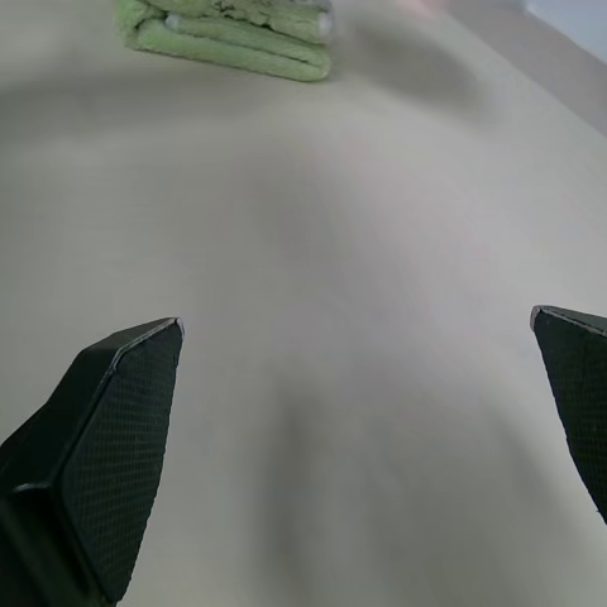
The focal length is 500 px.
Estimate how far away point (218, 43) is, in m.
0.367
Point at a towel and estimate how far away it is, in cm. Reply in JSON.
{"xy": [223, 32], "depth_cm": 36.2}
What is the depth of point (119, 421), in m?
0.071
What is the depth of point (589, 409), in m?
0.082
